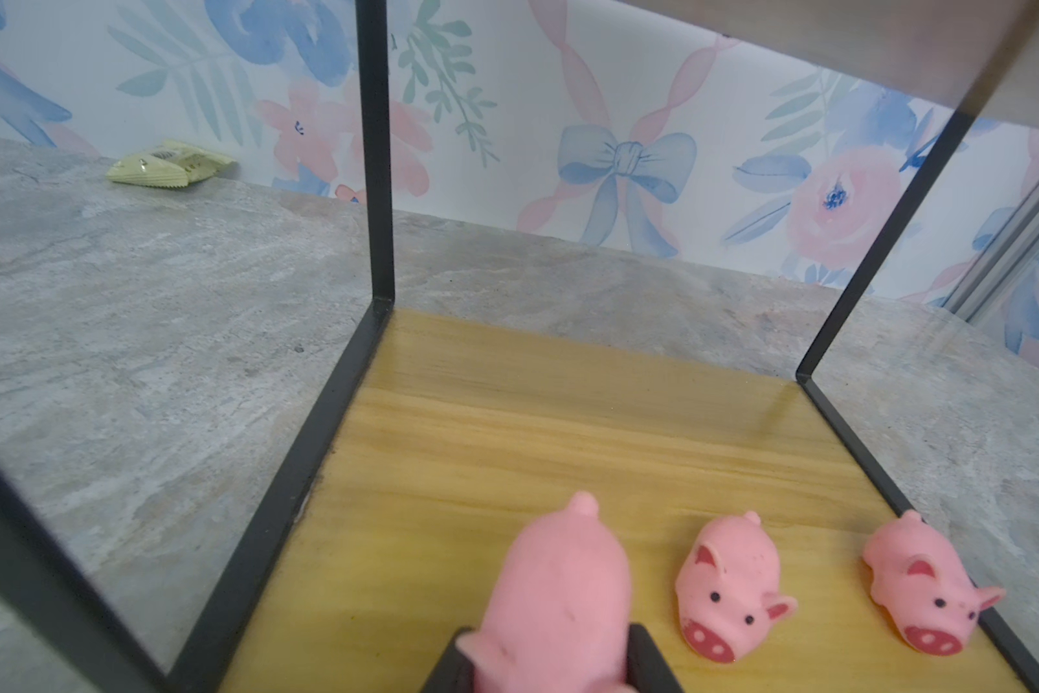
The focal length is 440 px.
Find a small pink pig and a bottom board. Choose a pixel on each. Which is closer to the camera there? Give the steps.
Small pink pig: pixel (924, 589), depth ≈ 15.9 cm
Bottom board: pixel (492, 419), depth ≈ 20.8 cm
Comparison: 15.9 < 20.8
Closer to the camera: small pink pig
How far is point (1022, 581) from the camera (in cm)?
22.2
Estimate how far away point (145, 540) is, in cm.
14.6
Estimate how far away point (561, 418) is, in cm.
21.9
